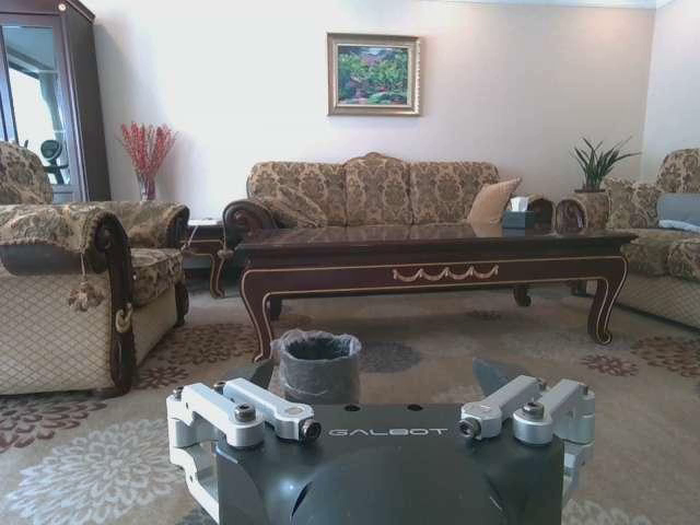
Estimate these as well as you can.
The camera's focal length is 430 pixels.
As far as I can tell, the bin at (315, 366) is 3.5 ft from the camera.
Of the two, the point at (223, 183) and the point at (493, 328), the farther is the point at (223, 183).
The distance from the camera to the point at (249, 336) is 6.7 ft.
From the lens, the point at (249, 218) is about 8.7 ft away.
The point at (582, 296) appears at a camera distance of 8.8 ft.
The estimated depth of the point at (483, 124) from the camera is 11.9 ft.
